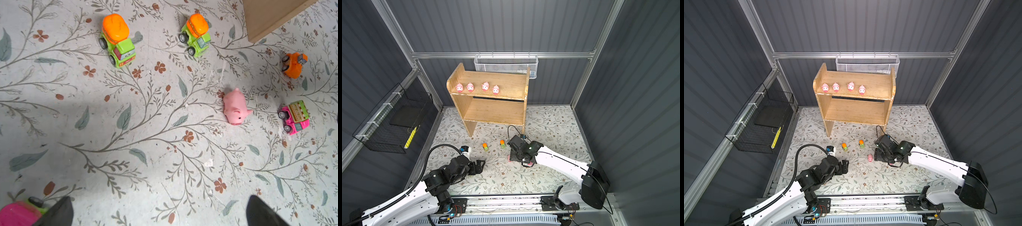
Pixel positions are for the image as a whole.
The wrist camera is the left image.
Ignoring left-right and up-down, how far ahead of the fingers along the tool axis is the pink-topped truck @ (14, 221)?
About 2.4 centimeters

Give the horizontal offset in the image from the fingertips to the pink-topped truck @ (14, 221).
Left: 10.5 centimeters

